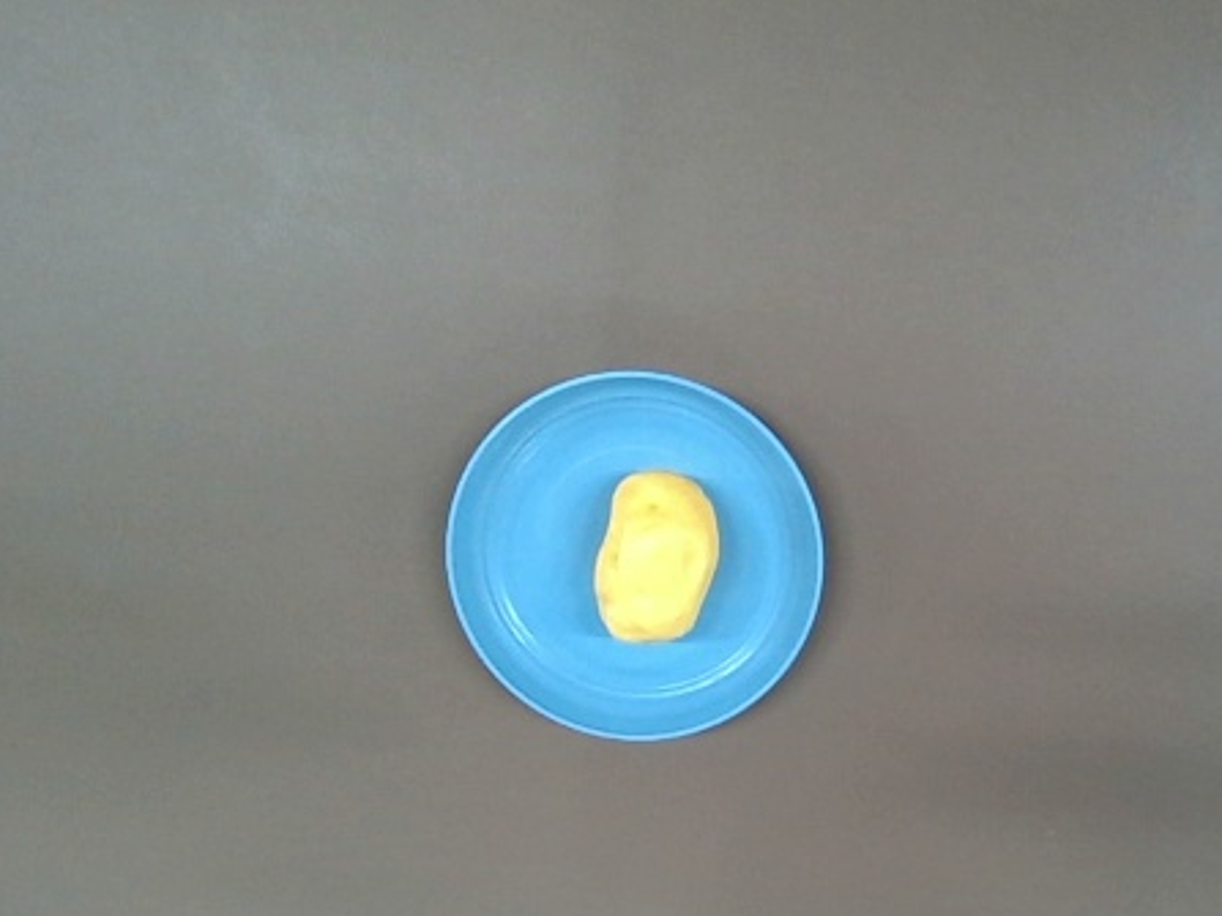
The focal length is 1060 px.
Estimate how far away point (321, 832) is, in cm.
62.4
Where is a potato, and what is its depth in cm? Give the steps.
Position in the image: (657, 553)
Opposite edges: (635, 641), (680, 477)
Size in the image = √((680 − 635)² + (641 − 477)²) = 170 px
True size ≈ 8.7 cm
Distance = focal length × true size / size in the image = 1060 × 8.7 / 170 = 54.2 cm
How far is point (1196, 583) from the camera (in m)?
0.581
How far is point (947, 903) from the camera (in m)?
0.632
